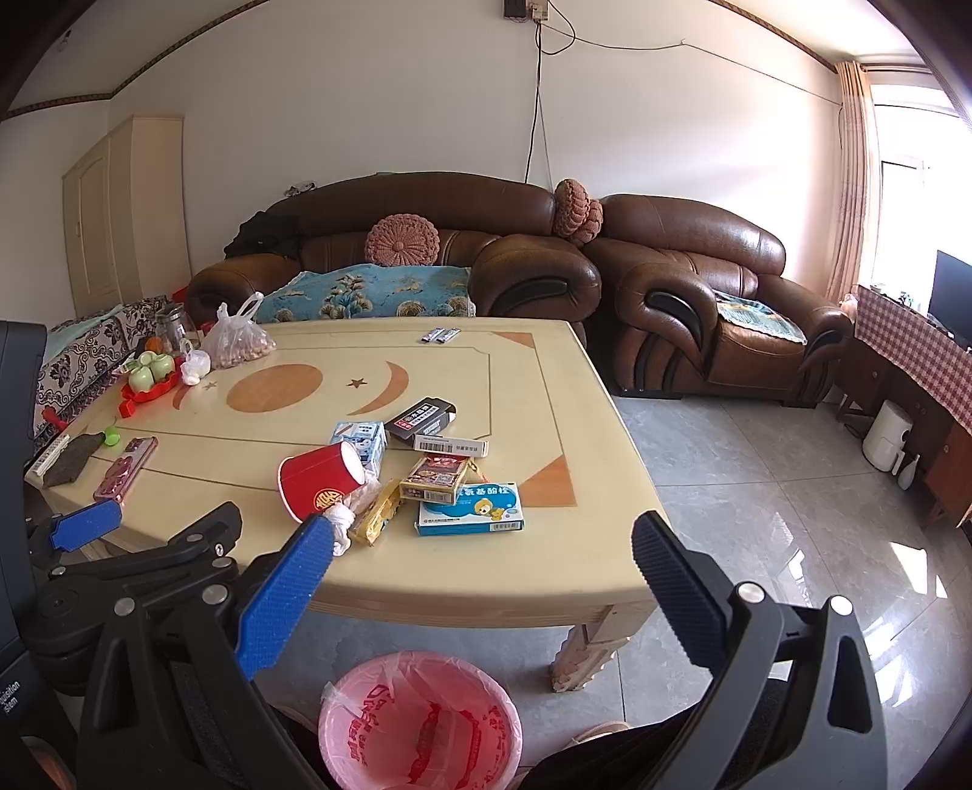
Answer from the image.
distance from camera to the box at (484, 505)?
A. 183mm
B. 397mm
C. 84mm
Answer: B. 397mm
How long is the box at (484, 505), measured along its longest visible side?
A. 160mm
B. 53mm
C. 111mm
D. 77mm
Answer: C. 111mm
How far away does the red paper cup sit from the point where this was shot?
A. 363mm
B. 197mm
Answer: A. 363mm
